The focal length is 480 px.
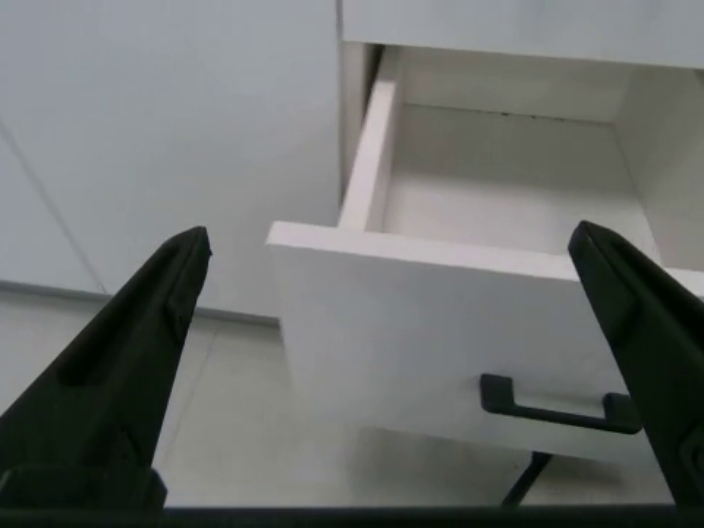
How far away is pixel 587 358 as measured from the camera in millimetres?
288

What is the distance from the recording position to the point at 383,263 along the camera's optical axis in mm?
256

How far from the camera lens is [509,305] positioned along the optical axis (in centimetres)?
26.4

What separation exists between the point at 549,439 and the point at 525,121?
0.415 m

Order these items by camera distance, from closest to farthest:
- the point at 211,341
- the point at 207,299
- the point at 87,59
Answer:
the point at 87,59
the point at 207,299
the point at 211,341

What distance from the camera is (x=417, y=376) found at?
33.6 cm

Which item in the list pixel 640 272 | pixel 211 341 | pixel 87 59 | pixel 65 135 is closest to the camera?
pixel 640 272

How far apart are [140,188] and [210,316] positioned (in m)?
0.326

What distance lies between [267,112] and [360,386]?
0.908 feet

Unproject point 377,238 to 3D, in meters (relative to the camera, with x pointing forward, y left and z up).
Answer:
(0.262, -0.014, 0.014)

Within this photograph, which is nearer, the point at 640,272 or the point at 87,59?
the point at 640,272

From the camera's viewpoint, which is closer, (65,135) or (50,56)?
(50,56)

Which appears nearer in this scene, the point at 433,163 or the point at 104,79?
the point at 104,79

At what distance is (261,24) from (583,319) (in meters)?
0.344

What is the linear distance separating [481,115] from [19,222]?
0.637m

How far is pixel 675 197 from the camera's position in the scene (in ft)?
1.534

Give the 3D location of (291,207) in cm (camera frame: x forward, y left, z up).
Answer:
(54.4, 7.0, 6.4)

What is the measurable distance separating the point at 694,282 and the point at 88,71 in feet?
1.722

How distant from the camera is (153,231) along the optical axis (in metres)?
0.612

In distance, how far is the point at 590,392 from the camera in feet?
1.032

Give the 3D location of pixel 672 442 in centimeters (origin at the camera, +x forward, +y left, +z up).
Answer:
(8.8, -6.1, -3.4)

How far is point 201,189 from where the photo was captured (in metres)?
0.548

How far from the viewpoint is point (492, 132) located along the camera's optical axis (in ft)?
1.977
